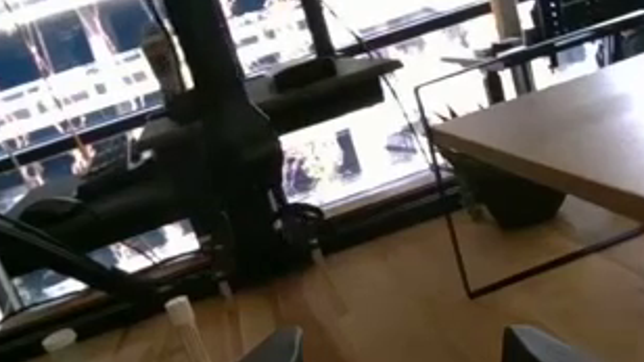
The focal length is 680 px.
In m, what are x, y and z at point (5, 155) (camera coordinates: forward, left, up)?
(3.494, 1.590, 0.119)

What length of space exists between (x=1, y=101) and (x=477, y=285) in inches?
133.13

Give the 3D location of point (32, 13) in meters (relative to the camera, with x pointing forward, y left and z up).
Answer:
(3.391, 1.388, 0.796)

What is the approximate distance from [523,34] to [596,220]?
2152mm

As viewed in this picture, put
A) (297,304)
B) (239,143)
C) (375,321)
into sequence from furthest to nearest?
(239,143) > (297,304) > (375,321)

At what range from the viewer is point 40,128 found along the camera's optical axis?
3486 mm

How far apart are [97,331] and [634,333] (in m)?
0.551

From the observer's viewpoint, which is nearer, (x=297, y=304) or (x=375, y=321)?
(x=375, y=321)

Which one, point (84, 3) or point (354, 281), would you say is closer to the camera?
point (354, 281)

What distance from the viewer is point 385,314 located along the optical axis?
571 mm

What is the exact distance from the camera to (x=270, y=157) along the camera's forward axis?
2.399ft

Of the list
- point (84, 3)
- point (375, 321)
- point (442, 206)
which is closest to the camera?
point (375, 321)

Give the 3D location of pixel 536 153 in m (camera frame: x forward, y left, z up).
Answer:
(0.366, -0.116, 0.014)

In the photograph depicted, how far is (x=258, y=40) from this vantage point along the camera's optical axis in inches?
131.12

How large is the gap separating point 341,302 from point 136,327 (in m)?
0.241

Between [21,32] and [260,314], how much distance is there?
10.459 feet

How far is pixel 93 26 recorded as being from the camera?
134.89 inches

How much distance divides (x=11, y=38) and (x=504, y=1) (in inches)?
91.55

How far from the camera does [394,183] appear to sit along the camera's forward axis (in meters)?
0.946

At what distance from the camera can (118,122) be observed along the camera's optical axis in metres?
3.521

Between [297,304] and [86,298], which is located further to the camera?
[86,298]

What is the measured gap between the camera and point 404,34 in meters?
3.584

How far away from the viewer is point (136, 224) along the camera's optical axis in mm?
1080
